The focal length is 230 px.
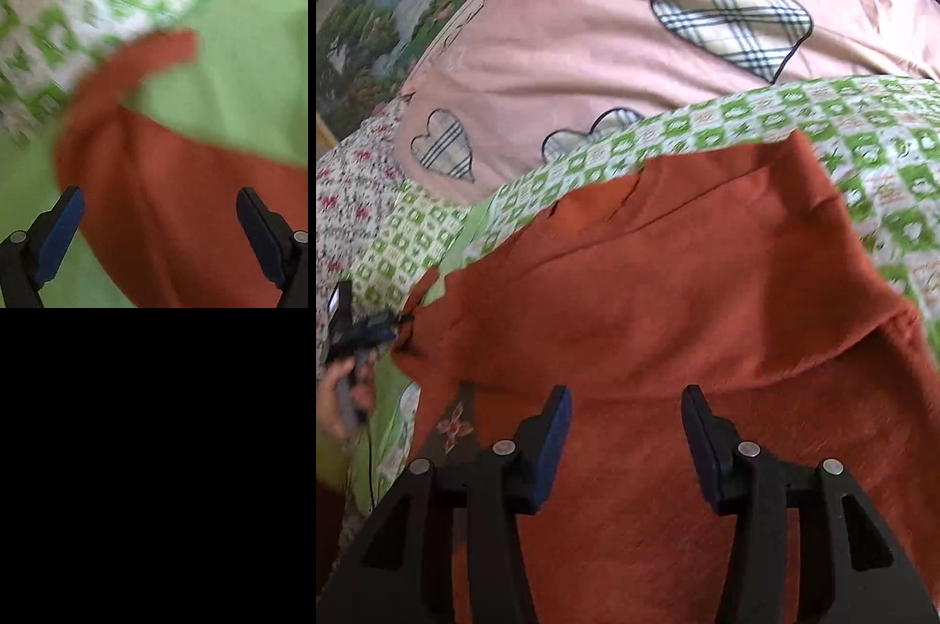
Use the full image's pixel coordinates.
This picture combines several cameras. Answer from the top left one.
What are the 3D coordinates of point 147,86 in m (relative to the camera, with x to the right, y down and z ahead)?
(-0.007, -0.065, 0.219)

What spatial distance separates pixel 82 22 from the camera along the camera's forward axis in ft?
0.62

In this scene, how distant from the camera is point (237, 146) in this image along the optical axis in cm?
18.8

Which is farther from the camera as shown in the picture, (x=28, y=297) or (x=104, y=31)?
(x=104, y=31)

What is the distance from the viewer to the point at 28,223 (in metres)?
0.17

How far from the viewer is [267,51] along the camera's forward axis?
0.22 metres

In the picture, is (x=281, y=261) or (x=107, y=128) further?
(x=107, y=128)

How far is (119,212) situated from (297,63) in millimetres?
232

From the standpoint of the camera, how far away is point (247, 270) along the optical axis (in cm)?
14.2

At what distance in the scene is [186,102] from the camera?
0.688 feet

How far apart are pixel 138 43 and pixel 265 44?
0.471 ft

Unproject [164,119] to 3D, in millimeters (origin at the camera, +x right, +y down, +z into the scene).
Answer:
(9, -30, 204)

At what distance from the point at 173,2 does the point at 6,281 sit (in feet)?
0.98

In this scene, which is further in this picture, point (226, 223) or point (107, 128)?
point (107, 128)

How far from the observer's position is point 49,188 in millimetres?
181

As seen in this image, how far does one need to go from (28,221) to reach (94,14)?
0.20 meters

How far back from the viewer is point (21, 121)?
0.676ft
